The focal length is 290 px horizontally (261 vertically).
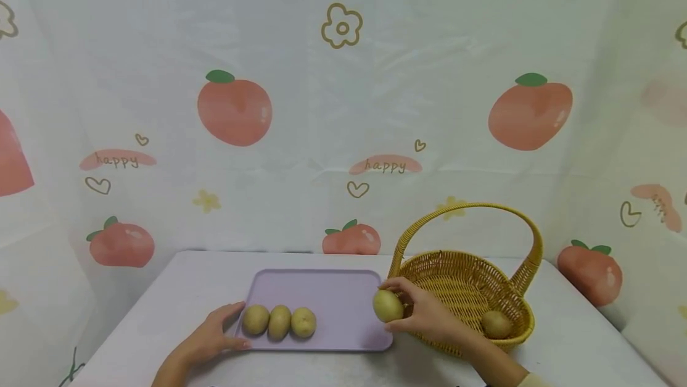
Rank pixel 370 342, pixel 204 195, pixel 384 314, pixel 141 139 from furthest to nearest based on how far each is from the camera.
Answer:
pixel 204 195 → pixel 141 139 → pixel 370 342 → pixel 384 314

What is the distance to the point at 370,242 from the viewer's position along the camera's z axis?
2.516 ft

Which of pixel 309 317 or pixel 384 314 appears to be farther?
pixel 309 317

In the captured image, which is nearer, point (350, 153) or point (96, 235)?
point (350, 153)

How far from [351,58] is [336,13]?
0.277 feet

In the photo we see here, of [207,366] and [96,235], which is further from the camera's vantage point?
[96,235]

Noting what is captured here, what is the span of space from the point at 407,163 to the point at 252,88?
0.372 m

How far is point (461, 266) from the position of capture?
2.281ft

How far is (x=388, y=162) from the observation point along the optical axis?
0.655 meters

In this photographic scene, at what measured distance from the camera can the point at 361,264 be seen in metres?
0.751

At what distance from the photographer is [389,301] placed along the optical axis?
475 millimetres

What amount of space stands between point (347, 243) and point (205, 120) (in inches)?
18.57

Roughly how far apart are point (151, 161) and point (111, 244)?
11.56 inches

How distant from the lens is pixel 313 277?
0.688 meters

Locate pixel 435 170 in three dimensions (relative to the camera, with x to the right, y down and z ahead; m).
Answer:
(0.211, -0.058, 0.672)

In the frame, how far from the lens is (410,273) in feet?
2.197

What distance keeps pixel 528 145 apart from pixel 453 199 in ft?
0.658

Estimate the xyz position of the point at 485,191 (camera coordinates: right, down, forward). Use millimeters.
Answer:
(335, -6, 700)

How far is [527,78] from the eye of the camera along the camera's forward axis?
22.63 inches

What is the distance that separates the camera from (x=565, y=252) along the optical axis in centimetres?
75.6

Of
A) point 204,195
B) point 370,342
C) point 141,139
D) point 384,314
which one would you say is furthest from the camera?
point 204,195

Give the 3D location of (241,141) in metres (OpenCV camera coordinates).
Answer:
(-0.221, -0.126, 0.612)

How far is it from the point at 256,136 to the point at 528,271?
60.9 centimetres
